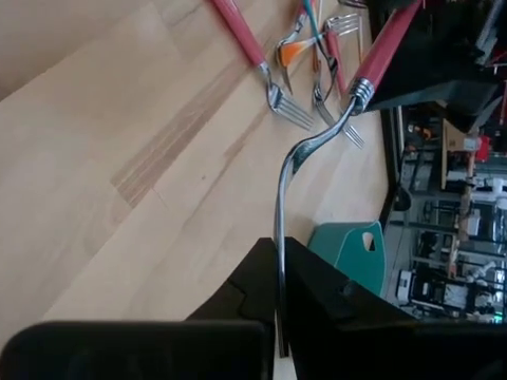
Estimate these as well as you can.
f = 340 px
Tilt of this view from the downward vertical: 58°
